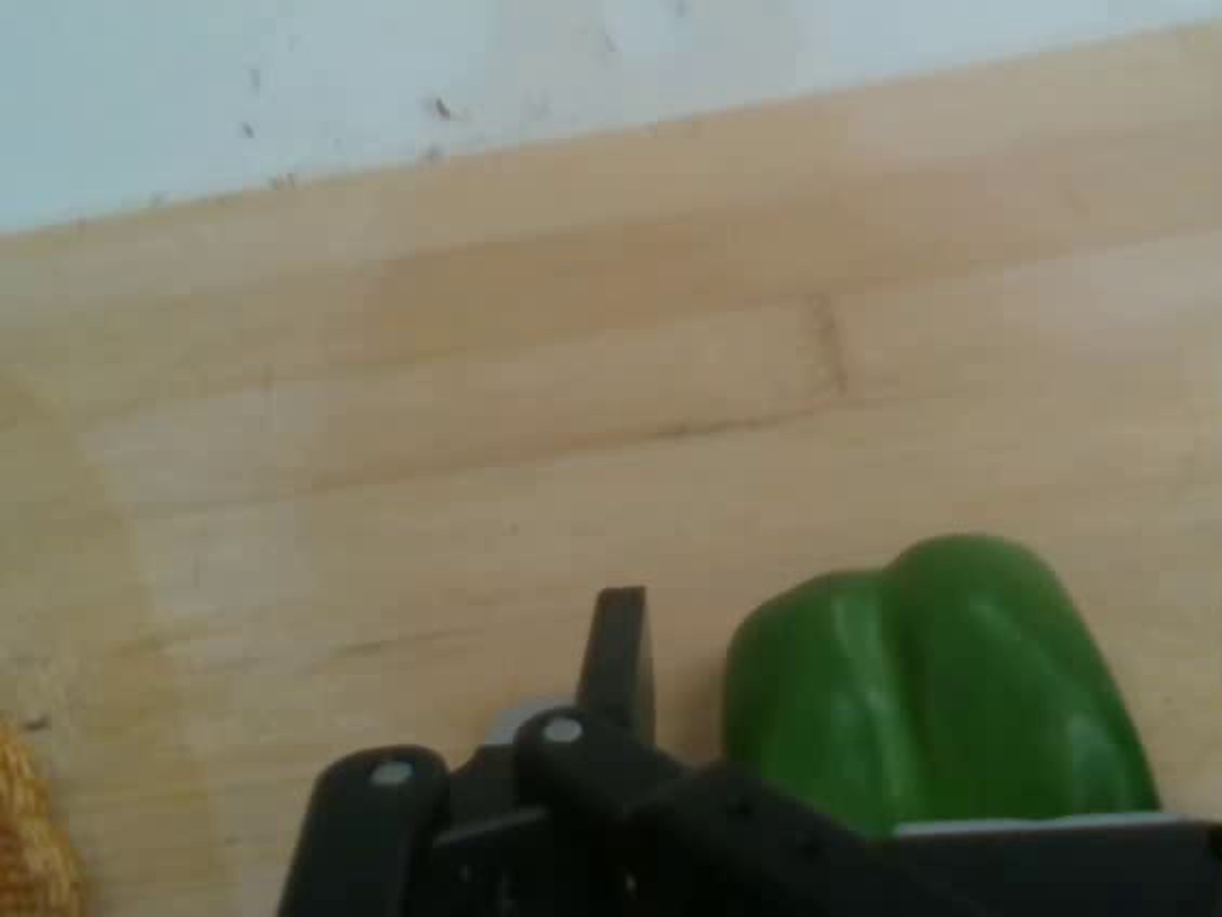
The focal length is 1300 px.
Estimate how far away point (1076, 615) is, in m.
0.195
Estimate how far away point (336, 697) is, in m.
0.248
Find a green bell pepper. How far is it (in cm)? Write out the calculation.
Pixel: (931, 688)
Opposite edges: (722, 702), (1106, 668)
Span in pixels = sqrt((1106 - 722)^2 + (702 - 668)^2) = 386 px
Real span: about 5.6 cm
Depth = focal length * real span / span in pixels = 1300 * 5.6 / 386 = 18.9 cm
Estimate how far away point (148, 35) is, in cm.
31.3
